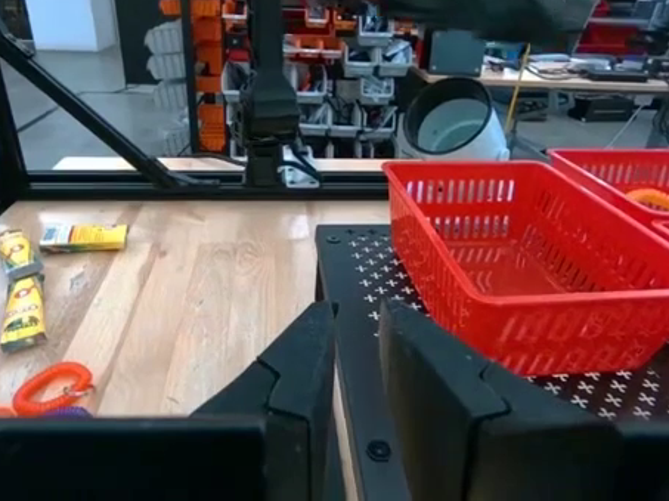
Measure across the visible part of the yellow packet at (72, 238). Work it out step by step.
True span ≈ 10.6 cm
Edge pixels: (42, 238), (126, 238)
Span in pixels = 126 - 42 = 84 px
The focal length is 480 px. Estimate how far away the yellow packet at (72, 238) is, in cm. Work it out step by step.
Distance = focal length · true span / span in pixels = 480 · 10.6 / 84 = 60.6 cm
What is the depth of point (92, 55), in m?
4.712
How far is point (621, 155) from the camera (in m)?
0.347
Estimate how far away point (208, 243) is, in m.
0.602
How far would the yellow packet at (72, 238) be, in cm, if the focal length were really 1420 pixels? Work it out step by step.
Distance = focal length · true span / span in pixels = 1420 · 10.6 / 84 = 179.2 cm
